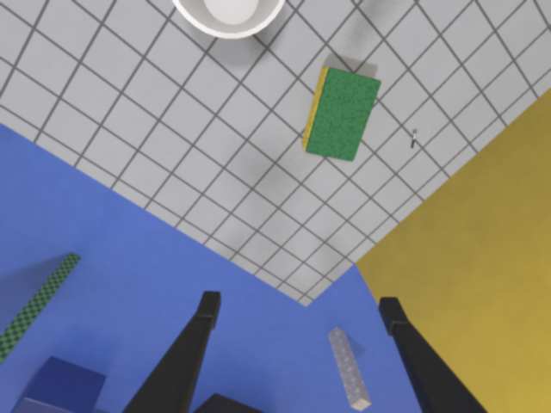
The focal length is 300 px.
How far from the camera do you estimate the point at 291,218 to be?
1.332 ft

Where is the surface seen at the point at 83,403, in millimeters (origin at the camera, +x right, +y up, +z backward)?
(-1029, -1057, -1629)

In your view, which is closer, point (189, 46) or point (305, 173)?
point (189, 46)

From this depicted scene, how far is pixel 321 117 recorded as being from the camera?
0.318 m

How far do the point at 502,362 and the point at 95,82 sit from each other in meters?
0.725

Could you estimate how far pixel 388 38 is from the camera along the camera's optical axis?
1.051ft

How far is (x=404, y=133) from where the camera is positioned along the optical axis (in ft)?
1.213

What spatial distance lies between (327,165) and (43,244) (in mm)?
1524

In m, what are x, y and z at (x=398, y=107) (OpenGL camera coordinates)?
(0.143, 0.116, -0.354)

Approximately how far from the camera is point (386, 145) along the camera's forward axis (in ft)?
1.228

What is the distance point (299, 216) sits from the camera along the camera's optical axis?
406 mm

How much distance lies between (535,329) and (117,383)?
2.122 metres

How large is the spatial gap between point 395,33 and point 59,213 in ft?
4.865

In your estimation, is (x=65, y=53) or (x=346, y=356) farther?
(x=346, y=356)

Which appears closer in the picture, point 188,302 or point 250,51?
point 250,51

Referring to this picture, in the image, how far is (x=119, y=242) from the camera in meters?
1.421

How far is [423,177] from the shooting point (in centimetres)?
40.0
